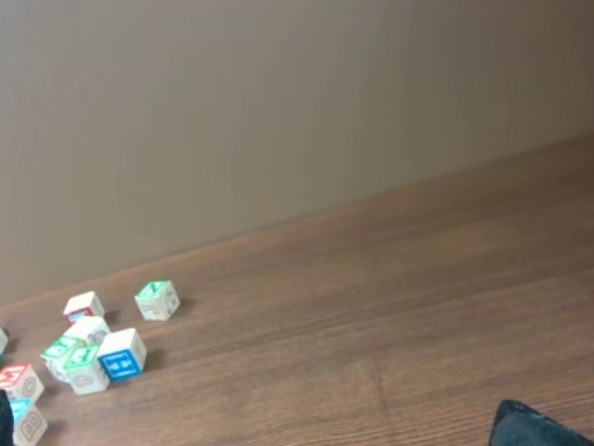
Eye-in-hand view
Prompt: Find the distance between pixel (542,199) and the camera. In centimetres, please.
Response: Roughly 52.4cm

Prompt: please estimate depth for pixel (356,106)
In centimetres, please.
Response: Roughly 58.9cm

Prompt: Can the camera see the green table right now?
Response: No

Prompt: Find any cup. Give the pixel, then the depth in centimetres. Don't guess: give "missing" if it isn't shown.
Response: missing

